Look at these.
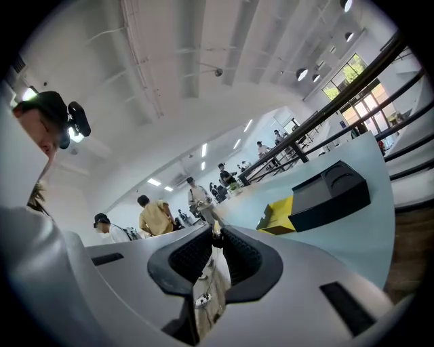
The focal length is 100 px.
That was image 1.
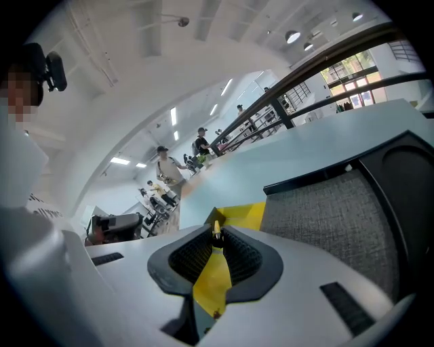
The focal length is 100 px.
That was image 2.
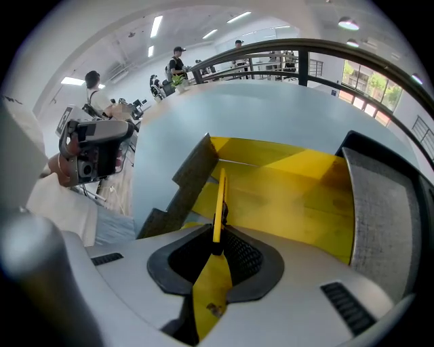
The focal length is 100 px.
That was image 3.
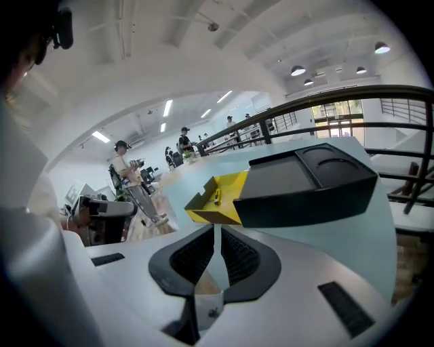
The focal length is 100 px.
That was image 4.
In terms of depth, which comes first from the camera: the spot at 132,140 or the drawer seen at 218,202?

The drawer seen at 218,202

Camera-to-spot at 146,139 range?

4.6 m

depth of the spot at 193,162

1.6 m

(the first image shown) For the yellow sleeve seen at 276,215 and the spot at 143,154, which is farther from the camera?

The spot at 143,154

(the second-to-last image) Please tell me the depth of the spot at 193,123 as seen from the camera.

0.3 m

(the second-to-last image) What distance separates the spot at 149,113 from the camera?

0.9 m

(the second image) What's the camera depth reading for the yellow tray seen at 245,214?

0.2 m

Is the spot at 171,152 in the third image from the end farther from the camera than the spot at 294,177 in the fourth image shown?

Yes

